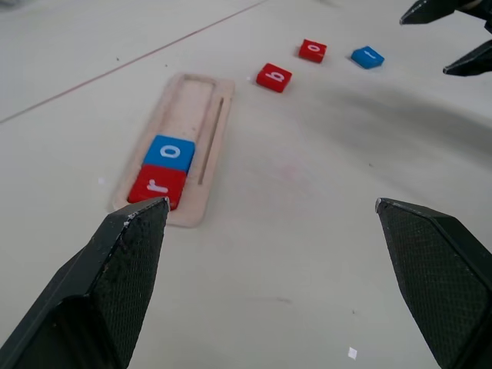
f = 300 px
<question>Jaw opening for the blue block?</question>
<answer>3.3 cm</answer>
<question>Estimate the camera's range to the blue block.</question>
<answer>35.5 cm</answer>
